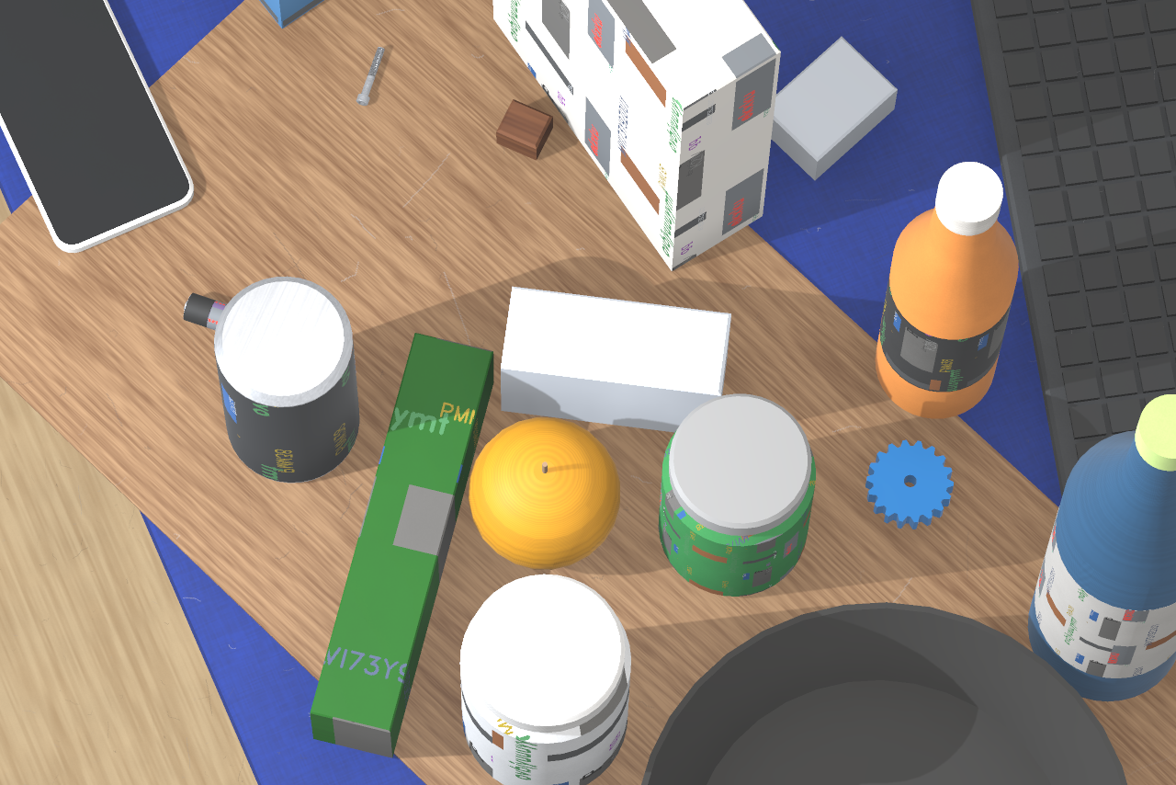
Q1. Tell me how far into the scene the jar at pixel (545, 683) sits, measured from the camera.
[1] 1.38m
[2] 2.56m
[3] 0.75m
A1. 2

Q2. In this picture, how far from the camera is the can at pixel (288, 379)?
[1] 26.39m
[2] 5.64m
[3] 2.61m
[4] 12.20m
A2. 3

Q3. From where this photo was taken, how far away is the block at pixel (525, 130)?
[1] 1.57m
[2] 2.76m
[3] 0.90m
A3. 2

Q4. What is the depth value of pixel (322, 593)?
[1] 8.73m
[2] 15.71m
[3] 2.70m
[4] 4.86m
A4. 3

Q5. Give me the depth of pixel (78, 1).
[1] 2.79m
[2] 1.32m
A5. 1

